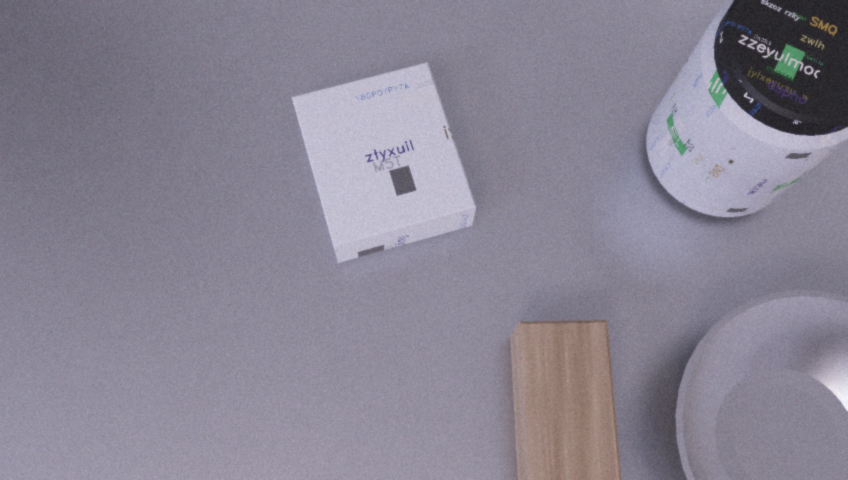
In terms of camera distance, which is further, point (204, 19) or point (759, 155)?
point (204, 19)

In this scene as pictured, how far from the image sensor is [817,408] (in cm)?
40.2

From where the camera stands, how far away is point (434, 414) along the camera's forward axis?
1.317 ft

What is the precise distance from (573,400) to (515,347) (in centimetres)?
3.9

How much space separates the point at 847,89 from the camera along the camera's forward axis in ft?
1.09

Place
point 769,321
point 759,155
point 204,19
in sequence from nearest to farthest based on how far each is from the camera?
point 759,155
point 769,321
point 204,19

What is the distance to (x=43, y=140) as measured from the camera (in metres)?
0.44

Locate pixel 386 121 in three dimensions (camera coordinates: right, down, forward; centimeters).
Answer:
(-1.8, -5.8, 41.4)

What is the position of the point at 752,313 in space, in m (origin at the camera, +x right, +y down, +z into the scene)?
(0.149, 0.033, 0.383)

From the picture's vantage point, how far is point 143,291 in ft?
1.37

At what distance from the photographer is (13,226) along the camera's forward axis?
0.42 metres

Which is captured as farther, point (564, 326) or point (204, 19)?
point (204, 19)

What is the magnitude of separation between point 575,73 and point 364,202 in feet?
0.47

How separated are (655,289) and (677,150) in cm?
7.1

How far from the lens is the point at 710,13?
0.47 meters

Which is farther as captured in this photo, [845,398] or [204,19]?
[204,19]

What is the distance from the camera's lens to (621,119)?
449mm

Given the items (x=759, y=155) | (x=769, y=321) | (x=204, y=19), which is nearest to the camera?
(x=759, y=155)

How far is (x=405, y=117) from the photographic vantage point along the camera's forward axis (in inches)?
16.32

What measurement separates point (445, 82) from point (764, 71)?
173 mm

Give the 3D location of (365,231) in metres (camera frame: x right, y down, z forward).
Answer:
(-0.027, -0.004, 0.397)

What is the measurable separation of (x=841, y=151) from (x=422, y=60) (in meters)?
0.23

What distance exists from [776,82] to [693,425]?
0.16m
